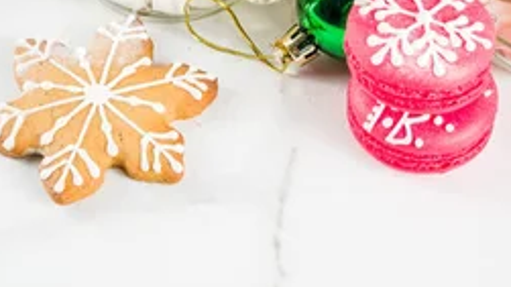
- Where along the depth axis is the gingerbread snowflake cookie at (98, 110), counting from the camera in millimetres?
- 608 millimeters
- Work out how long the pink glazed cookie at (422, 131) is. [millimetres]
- 43 millimeters
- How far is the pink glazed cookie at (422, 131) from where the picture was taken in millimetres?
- 582 millimeters
